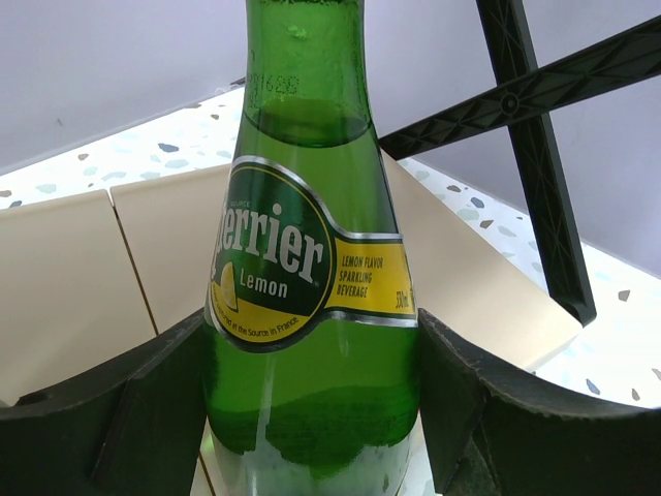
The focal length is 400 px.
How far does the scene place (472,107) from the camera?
288 mm

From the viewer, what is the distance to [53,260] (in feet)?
0.78

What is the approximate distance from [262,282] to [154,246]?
19.4cm

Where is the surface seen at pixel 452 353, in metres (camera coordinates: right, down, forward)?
(0.028, 0.025, 0.099)

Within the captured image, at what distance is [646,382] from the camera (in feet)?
0.86

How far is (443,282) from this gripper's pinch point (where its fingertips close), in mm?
141

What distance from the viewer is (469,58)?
0.40 meters

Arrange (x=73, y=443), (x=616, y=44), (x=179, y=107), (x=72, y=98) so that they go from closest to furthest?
(x=73, y=443)
(x=616, y=44)
(x=72, y=98)
(x=179, y=107)

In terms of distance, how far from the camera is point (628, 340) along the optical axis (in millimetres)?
285

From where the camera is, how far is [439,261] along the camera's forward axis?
27.9cm

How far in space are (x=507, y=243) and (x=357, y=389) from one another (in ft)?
0.94

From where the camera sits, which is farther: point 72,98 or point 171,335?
point 72,98

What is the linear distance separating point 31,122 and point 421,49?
381mm

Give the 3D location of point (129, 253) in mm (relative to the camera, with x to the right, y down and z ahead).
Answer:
(-129, 1, 250)

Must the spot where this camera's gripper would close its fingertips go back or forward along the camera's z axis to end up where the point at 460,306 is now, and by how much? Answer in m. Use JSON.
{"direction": "forward", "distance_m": 0.105}

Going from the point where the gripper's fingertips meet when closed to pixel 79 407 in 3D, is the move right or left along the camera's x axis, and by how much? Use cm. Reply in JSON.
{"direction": "left", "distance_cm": 3.5}

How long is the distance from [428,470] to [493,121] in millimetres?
225

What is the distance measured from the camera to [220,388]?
0.328 ft

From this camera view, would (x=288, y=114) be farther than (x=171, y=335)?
No

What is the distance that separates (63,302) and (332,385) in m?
0.19

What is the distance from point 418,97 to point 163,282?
1.139 ft

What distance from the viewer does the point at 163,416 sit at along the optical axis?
3.83 inches

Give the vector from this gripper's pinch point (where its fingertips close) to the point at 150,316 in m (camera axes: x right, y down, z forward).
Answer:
(-0.094, 0.011, 0.071)

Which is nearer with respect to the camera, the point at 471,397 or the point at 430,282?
the point at 471,397

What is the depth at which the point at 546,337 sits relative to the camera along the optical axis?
0.24m

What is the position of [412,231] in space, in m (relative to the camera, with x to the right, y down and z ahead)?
(0.056, -0.014, 0.297)

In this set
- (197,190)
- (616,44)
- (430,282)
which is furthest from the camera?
(197,190)
